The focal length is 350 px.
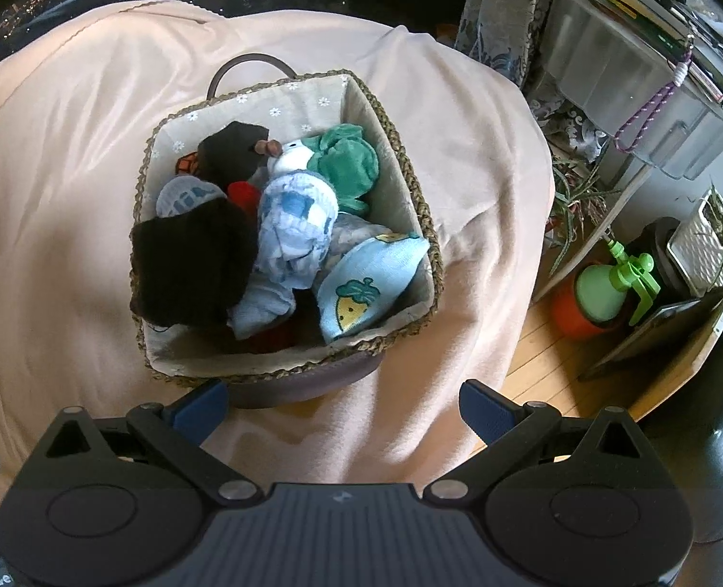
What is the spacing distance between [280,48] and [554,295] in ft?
2.265

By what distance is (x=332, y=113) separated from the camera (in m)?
0.295

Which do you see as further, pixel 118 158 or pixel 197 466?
pixel 118 158

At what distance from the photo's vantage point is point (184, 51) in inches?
15.43

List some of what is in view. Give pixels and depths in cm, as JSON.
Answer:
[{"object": "green cloth", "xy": [349, 165], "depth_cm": 24.3}, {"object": "green spray bottle", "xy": [607, 291], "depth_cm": 55.3}, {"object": "dark brown sock", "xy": [189, 267], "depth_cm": 17.9}, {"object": "woven basket", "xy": [404, 162], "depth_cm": 23.0}, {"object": "yellow cartoon", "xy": [368, 286], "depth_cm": 19.6}]

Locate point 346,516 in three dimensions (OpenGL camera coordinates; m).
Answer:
(-0.002, -0.036, -0.049)

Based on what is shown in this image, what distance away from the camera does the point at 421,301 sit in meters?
0.196

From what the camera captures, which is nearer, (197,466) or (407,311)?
(197,466)

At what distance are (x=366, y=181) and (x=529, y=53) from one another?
16.17 inches

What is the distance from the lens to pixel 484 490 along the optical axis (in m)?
0.056

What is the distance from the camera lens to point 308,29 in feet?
1.492

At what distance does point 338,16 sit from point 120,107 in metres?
0.377

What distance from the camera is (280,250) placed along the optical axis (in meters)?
0.206

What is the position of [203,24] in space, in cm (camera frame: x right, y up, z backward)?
(-24.3, 44.0, -40.7)

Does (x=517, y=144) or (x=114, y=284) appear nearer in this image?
(x=114, y=284)

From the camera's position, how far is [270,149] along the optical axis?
246 mm

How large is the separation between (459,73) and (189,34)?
0.406 meters

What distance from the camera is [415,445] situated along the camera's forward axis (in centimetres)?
21.6
